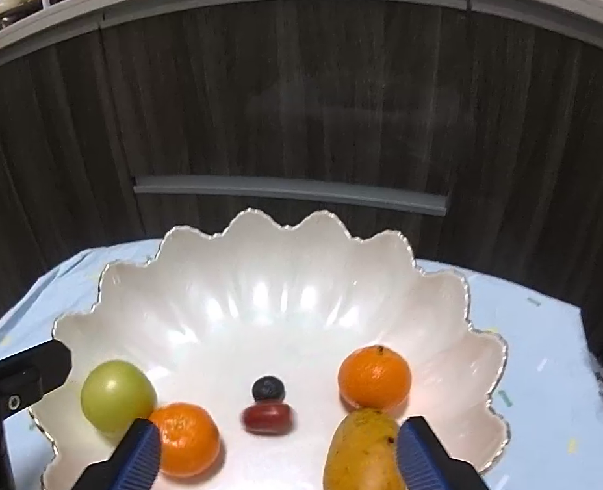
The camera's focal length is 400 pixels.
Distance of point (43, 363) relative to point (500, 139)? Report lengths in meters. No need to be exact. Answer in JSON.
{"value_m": 0.62}

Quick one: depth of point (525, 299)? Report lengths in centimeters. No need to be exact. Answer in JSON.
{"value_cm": 33}

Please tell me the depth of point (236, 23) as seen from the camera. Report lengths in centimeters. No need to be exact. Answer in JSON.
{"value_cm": 54}

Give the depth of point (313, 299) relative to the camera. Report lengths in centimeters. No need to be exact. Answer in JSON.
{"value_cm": 32}

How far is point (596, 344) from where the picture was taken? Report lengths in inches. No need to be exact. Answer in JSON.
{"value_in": 26}

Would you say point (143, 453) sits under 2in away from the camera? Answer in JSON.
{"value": false}

